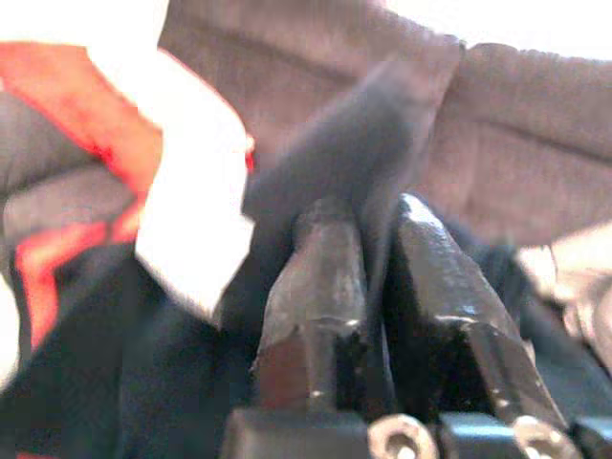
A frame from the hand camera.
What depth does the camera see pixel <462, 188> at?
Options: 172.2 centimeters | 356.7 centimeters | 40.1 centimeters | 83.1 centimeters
83.1 centimeters
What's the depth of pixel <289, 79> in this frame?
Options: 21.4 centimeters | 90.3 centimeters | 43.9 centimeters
90.3 centimeters
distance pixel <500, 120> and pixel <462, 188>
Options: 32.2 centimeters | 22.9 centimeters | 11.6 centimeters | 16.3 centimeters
16.3 centimeters
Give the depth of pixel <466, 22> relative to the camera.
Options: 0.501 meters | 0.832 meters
0.832 meters
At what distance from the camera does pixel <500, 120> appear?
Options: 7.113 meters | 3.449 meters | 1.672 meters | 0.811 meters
0.811 meters
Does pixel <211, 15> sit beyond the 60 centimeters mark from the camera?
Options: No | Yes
Yes
